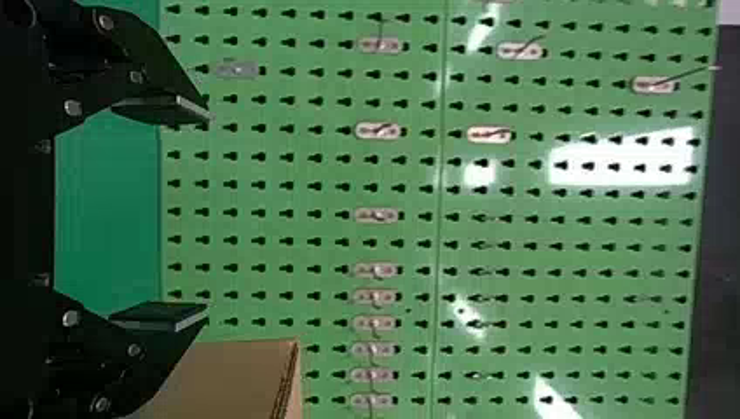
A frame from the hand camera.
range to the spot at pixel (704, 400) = 78.5 centimetres.
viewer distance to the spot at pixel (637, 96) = 70.7 centimetres.
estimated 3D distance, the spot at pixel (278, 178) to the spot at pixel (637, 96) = 69.4 centimetres.
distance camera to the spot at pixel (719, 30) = 73.7 centimetres.
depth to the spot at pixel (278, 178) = 69.6 centimetres.
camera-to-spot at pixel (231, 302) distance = 71.2 centimetres.
